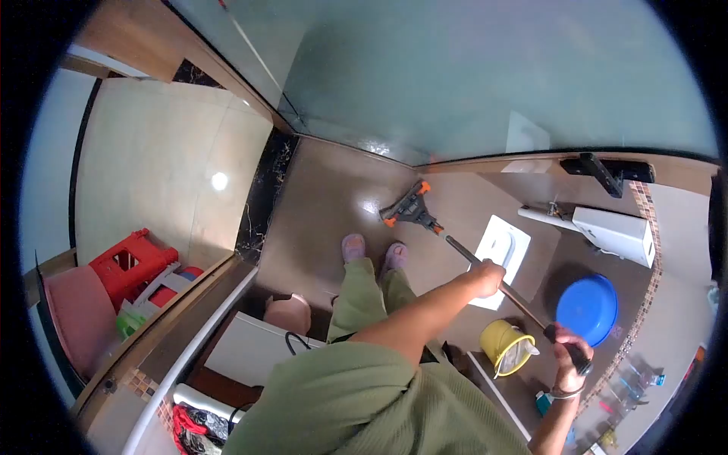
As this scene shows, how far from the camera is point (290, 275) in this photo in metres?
1.166

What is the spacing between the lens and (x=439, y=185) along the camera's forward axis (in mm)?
1152

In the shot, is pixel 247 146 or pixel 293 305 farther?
pixel 293 305

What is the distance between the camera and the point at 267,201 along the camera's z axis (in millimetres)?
1082

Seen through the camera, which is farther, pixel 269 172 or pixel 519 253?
pixel 519 253

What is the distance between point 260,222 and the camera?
1094 millimetres

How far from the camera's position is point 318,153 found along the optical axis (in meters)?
1.067

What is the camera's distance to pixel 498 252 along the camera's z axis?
143.6 centimetres

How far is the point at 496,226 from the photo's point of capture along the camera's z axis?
134.8 centimetres

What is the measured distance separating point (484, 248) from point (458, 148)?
0.666m

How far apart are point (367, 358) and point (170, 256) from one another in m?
1.537

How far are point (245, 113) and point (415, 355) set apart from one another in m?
1.270

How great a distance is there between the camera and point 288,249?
1146mm

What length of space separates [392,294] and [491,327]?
1039 mm

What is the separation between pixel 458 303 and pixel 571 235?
5.934ft

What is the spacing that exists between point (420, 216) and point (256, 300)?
37.23 inches

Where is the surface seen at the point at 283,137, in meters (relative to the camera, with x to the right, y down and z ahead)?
(-0.438, -0.445, 1.010)

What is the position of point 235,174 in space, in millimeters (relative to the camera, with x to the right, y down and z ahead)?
(-717, -281, 1026)

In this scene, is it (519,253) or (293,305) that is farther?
(519,253)

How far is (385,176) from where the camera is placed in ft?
3.727

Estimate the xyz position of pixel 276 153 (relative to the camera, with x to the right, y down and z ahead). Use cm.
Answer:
(-47.9, -37.0, 103.1)
